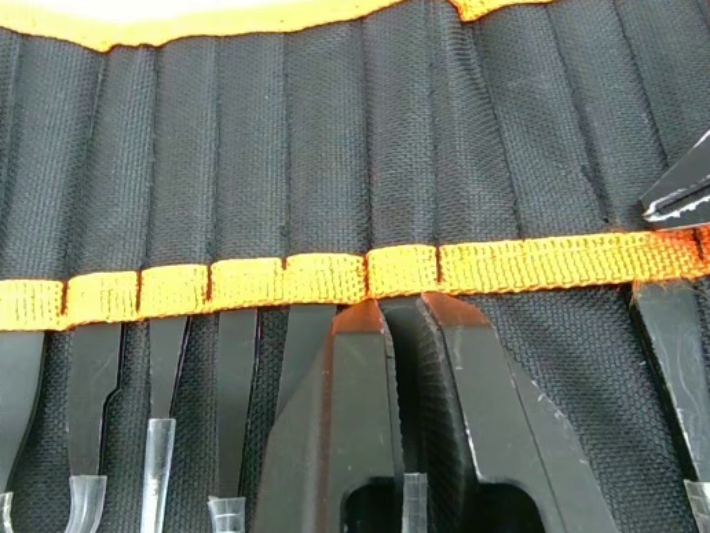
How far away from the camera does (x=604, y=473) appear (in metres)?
0.090

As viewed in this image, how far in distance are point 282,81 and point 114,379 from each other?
73mm

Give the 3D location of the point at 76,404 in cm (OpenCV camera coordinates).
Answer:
(-5.3, 2.6, 10.2)

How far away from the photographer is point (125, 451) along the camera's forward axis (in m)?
0.101

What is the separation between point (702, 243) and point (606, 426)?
4.0 centimetres

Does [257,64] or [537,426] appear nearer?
[537,426]

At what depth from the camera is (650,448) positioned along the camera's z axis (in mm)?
90

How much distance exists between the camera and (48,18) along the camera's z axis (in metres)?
0.129

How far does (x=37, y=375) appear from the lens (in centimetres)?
10.3

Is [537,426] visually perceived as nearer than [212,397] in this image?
Yes

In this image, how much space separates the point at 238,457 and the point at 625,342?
0.238 ft

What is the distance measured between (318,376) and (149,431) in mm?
46

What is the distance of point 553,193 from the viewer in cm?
10.7

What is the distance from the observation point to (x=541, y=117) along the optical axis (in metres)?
0.112

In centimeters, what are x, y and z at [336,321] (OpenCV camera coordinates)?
(-0.3, 0.9, 8.7)

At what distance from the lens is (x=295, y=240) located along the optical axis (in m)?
0.109

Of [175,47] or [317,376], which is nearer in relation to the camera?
[317,376]

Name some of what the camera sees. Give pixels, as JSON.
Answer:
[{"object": "tweezer", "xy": [416, 508]}, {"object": "orange slot band", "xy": [533, 260]}]
